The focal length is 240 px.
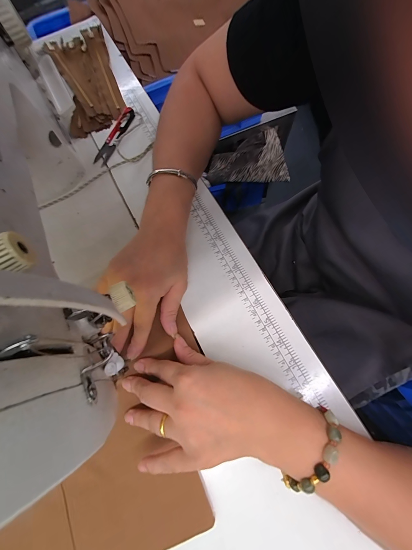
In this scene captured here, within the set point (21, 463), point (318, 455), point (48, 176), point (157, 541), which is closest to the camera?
point (21, 463)

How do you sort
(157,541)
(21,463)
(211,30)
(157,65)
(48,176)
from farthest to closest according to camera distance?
(211,30), (157,65), (48,176), (157,541), (21,463)

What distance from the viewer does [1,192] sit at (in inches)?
5.03

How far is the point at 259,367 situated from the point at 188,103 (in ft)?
1.052

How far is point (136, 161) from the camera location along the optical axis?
0.347m

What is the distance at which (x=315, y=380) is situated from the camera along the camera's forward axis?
10.06 inches

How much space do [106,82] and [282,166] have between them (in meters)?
0.554

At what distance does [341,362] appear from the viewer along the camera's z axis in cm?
33.6

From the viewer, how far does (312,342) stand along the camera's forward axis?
0.355 meters

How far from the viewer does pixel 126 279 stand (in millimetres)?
234

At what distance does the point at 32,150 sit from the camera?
0.881 feet

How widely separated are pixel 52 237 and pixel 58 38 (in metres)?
0.377

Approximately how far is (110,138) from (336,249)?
37.8 cm

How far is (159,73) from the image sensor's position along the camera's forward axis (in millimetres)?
530

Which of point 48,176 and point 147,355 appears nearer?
point 147,355

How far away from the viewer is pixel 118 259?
0.818 ft

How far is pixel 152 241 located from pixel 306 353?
210 millimetres

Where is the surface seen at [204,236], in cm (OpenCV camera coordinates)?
(-0.2, -5.1, 31.2)

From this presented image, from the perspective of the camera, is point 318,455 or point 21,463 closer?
point 21,463

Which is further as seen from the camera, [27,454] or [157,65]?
[157,65]

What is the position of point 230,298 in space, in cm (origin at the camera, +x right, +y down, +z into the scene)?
(3.0, 2.9, 28.8)

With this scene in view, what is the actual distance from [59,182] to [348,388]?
1.582 feet

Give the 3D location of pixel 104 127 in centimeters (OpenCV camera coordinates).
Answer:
(-15.7, -23.0, 36.7)
